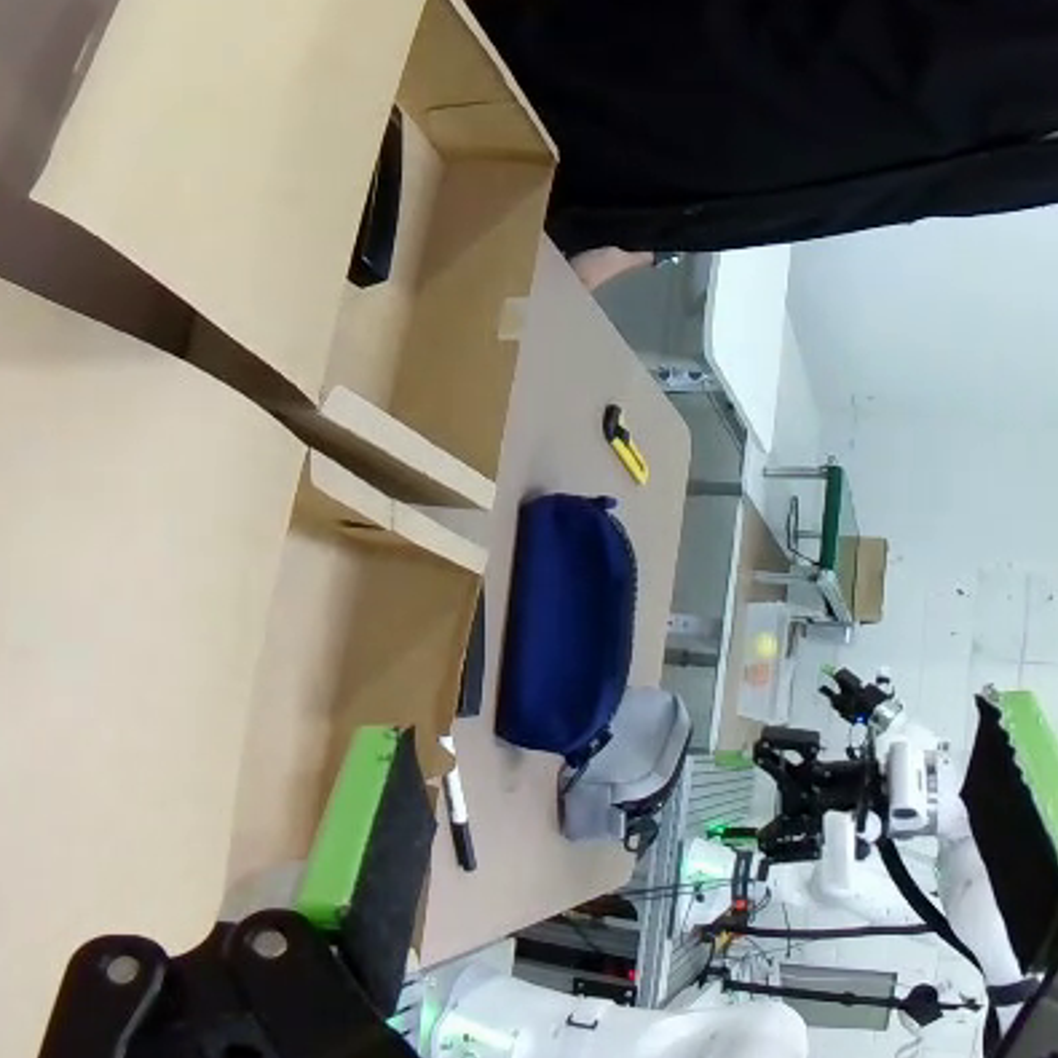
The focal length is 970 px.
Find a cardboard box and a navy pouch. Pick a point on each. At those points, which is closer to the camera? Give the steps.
Cardboard box: at (111, 598), depth ~ 28.2 cm
Navy pouch: at (577, 571), depth ~ 82.6 cm
Compare the depths: 28.2 < 82.6
Closer: cardboard box
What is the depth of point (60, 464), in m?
0.261
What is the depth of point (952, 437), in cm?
411.6
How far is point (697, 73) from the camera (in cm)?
71.6
